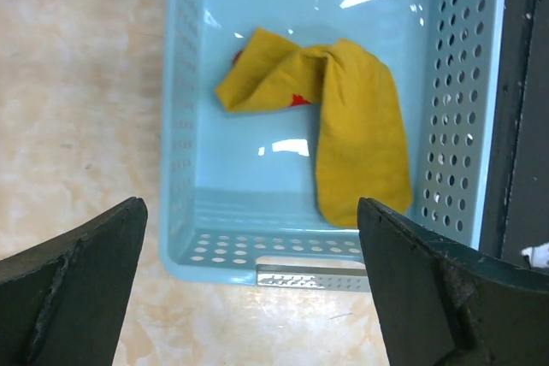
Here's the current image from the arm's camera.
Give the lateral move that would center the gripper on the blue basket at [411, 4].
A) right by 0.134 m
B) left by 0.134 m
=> A) right by 0.134 m
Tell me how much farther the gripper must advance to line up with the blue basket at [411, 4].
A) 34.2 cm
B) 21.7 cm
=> B) 21.7 cm
